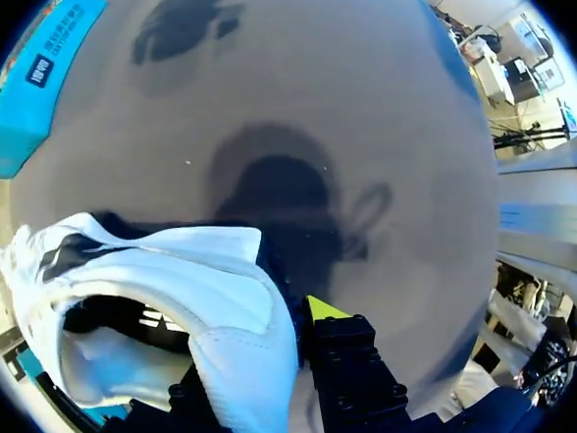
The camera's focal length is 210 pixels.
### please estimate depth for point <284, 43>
roughly 5.7 inches

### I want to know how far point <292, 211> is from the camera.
roughly 6.1 inches

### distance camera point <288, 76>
roughly 5.8 inches

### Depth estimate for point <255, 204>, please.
roughly 6.0 inches

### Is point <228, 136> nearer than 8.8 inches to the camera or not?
yes

